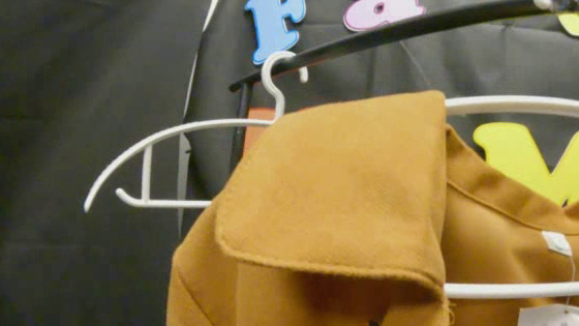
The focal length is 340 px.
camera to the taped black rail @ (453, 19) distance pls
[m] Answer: Maybe 0.161 meters.
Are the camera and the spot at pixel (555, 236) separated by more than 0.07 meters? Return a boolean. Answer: true
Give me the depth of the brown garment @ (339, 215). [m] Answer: I'd estimate 0.078 meters.
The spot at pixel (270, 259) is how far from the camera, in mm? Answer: 69 millimeters or so.
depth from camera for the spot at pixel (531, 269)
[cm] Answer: 11.3 centimeters from the camera.
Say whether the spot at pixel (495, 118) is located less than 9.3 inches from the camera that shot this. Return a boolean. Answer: false
